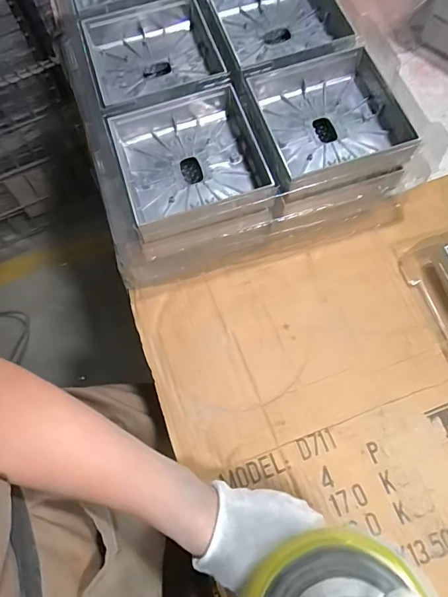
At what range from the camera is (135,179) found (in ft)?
1.452

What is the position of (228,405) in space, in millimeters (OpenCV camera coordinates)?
(5, 111, 438)

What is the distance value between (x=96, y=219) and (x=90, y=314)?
30.3 centimetres

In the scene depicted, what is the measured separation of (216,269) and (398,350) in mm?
219

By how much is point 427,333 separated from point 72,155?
3.178 ft

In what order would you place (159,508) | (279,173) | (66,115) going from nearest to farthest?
1. (159,508)
2. (279,173)
3. (66,115)

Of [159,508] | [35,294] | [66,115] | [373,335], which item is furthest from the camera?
[35,294]

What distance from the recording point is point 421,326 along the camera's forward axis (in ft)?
1.511

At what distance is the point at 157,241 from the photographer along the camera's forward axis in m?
0.421

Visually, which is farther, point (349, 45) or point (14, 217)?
point (14, 217)

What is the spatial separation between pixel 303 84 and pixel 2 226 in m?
1.163

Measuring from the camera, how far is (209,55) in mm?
509

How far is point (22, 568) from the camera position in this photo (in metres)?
0.298

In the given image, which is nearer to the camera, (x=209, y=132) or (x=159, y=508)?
(x=159, y=508)

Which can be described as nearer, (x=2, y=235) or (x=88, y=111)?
(x=88, y=111)

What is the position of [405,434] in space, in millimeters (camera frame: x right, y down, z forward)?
(180, 135, 416)

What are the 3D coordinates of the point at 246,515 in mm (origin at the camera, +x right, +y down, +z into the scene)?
(17, 159, 307)

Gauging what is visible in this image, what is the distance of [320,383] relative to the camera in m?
0.438

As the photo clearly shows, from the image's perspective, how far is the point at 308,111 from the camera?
1.527 feet

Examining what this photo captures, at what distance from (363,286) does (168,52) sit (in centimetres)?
36.6

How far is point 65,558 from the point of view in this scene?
1.019 ft

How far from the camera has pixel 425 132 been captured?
1.373 feet

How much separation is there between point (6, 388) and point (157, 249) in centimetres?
19.4
